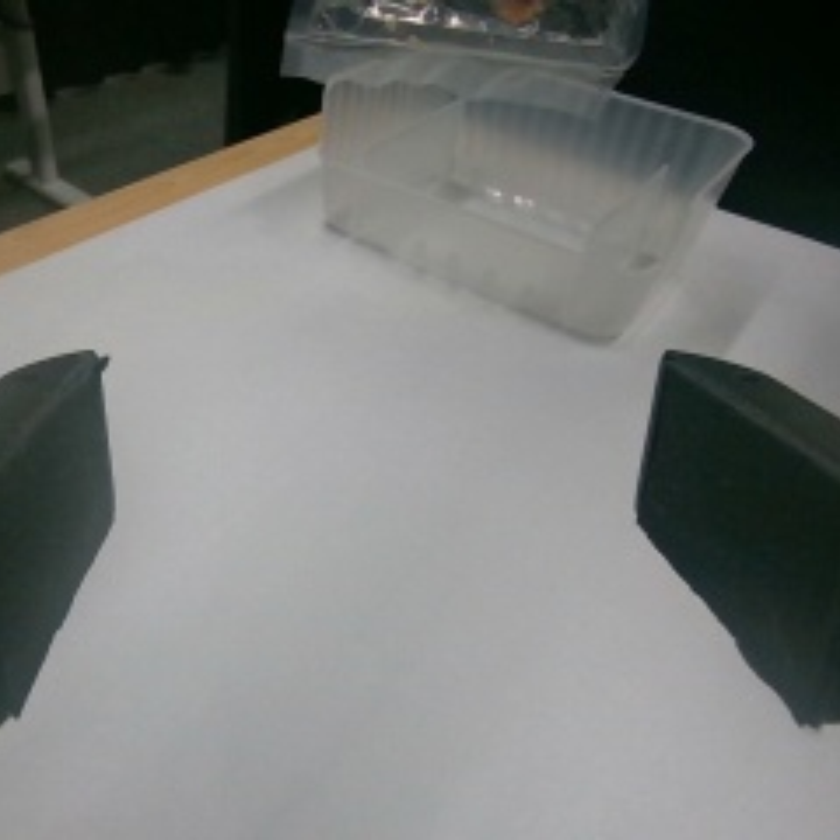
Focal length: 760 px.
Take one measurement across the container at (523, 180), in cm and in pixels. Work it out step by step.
True size ≈ 22.9 cm
Opposite edges: (327, 132), (689, 241)
Size in pixels = √((689 - 327)² + (241 - 132)²) = 378 px
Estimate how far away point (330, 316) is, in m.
0.44
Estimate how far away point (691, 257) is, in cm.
52.9
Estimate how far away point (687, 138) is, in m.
0.47
